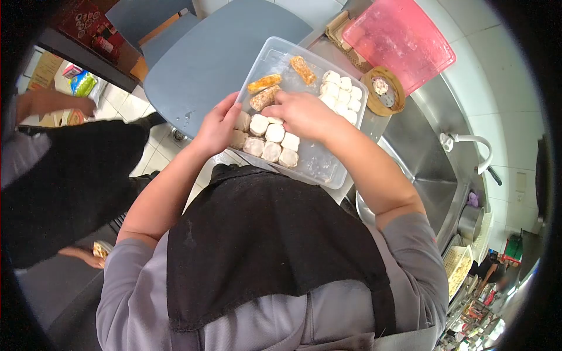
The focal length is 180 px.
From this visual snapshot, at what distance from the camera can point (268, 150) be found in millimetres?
375

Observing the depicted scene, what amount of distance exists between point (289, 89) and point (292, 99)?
0.114 m

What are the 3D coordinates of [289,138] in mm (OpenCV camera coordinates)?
(31, -90, 384)

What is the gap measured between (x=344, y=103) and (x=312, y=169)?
0.620 feet

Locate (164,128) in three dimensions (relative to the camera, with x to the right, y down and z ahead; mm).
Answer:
(-774, -363, 1055)

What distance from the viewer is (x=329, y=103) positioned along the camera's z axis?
396mm

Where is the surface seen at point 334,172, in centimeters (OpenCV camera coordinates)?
(15.2, -1.9, 44.5)

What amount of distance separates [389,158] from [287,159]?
20.8 cm

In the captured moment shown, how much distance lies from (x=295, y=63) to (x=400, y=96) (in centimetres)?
34.9

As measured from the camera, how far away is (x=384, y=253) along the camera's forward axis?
0.578ft

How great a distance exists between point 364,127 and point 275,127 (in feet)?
0.902

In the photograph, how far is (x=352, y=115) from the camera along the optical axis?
41.1 cm

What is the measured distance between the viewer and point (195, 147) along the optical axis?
293 millimetres

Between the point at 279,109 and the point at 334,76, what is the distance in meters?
0.203

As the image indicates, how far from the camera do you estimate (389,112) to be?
0.394 m

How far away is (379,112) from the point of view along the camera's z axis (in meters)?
0.417

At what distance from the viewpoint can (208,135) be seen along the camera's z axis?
0.969ft

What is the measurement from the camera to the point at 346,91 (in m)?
0.398
